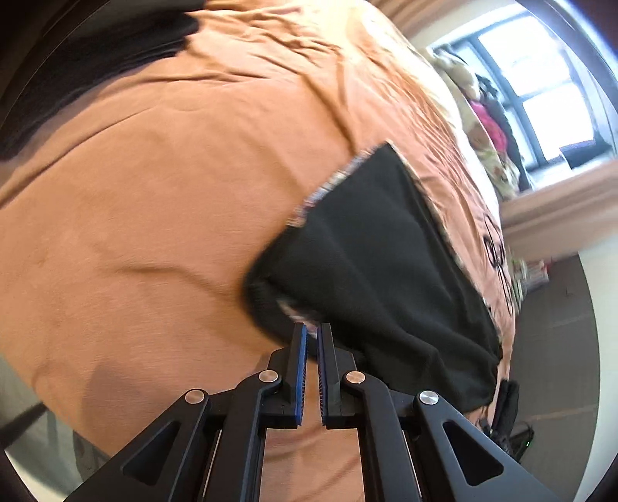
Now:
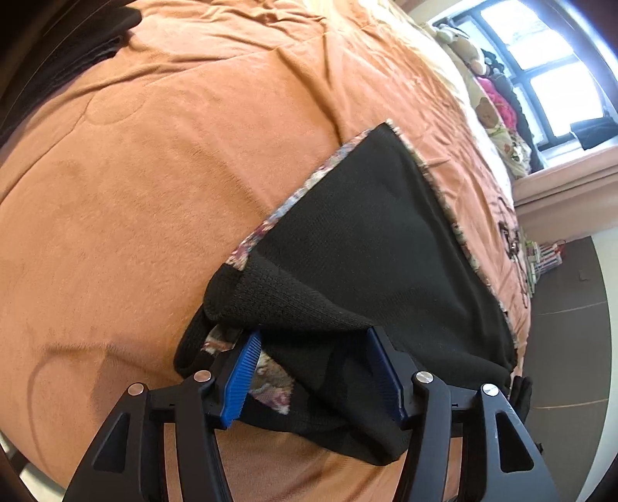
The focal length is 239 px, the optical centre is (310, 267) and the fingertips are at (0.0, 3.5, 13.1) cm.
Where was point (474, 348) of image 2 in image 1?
[460, 330]
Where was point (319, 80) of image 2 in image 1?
[336, 103]
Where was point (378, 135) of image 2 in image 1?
[381, 151]
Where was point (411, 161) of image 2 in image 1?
[406, 174]
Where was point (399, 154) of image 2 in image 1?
[397, 167]
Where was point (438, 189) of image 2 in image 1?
[428, 198]
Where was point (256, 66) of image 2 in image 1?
[290, 88]
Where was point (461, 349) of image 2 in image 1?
[450, 328]
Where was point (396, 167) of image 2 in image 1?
[395, 177]
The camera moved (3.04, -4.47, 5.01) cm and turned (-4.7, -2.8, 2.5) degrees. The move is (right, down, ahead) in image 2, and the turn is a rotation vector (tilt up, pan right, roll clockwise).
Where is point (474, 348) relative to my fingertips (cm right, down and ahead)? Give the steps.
In image 1: (460, 330)
Lens distortion: too large to triangulate
Estimated depth ≈ 25.4 cm
Right of the camera ≈ 22.1 cm
Down from the camera ≈ 11.0 cm
Offset = (right, down, depth) - fingertips = (22.1, 11.0, 25.4) - (0.0, 3.5, 13.1) = (22.1, 7.5, 12.3) cm
Between the fingers? no
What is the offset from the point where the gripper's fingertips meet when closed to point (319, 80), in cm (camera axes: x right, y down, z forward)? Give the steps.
In image 1: (336, 103)
Lens distortion: too large to triangulate
Estimated depth ≈ 20.5 cm
Right of the camera ≈ 0.9 cm
Down from the camera ≈ -21.0 cm
Offset = (right, down, depth) - fingertips = (0.9, -21.0, 20.5) - (0.0, 3.5, 13.1) = (0.9, -24.5, 7.4) cm
Between the fingers? no
